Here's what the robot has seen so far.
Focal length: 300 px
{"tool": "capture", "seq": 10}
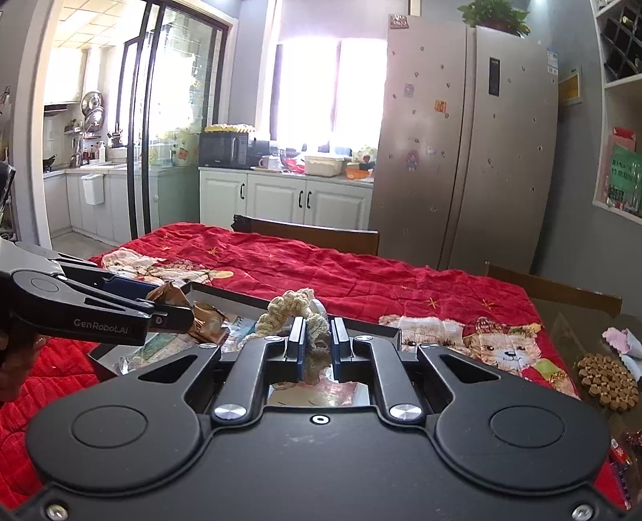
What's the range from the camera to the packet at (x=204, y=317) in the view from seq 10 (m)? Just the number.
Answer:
0.35
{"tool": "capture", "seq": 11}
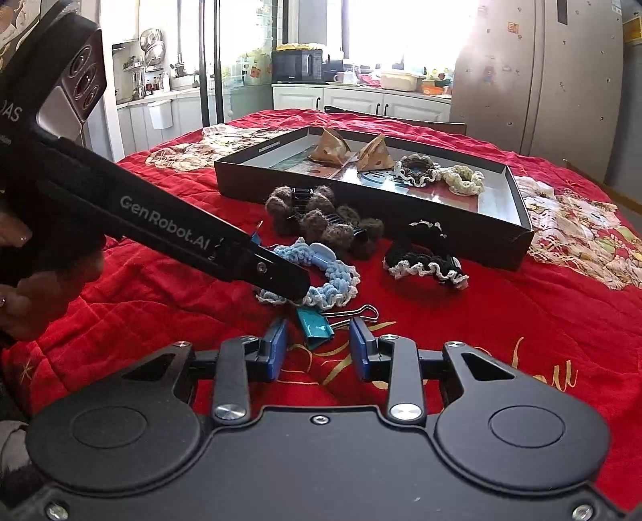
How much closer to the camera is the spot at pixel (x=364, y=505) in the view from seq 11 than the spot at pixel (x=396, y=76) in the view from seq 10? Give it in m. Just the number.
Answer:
1.18
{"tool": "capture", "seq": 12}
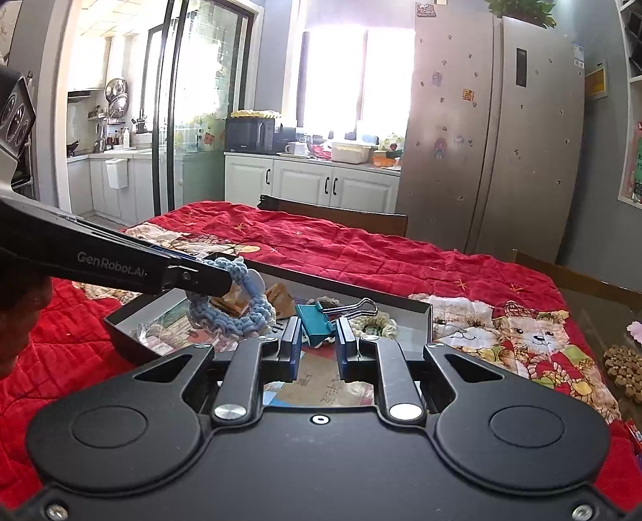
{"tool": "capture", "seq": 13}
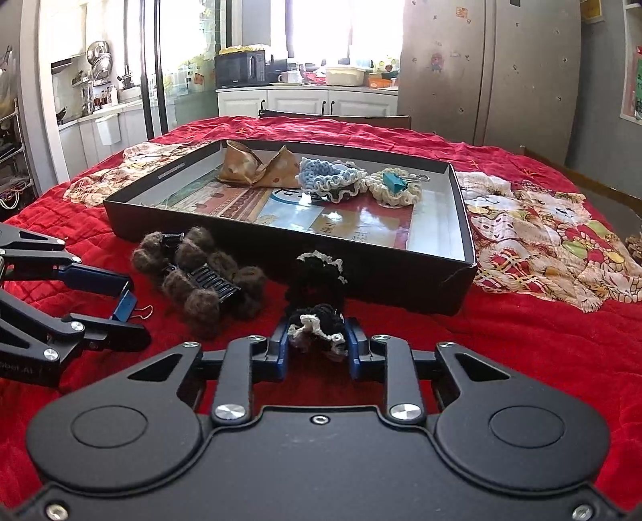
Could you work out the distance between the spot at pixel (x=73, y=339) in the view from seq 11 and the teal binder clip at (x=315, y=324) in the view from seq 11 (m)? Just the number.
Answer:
0.17
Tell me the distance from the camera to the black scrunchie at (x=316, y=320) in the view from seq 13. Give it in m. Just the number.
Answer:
0.12
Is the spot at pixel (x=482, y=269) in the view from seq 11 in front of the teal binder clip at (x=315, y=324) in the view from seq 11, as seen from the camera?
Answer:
No.
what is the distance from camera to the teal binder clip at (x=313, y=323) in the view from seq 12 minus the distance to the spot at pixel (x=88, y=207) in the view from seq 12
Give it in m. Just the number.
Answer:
-2.70
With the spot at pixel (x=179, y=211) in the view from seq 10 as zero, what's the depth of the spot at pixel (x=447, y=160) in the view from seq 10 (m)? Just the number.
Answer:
-0.93
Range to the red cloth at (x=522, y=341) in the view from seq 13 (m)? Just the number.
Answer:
0.15
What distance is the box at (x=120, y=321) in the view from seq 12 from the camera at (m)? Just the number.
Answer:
0.27
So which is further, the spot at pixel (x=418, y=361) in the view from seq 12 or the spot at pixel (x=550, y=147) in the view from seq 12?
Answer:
spot at pixel (x=550, y=147) in the view from seq 12
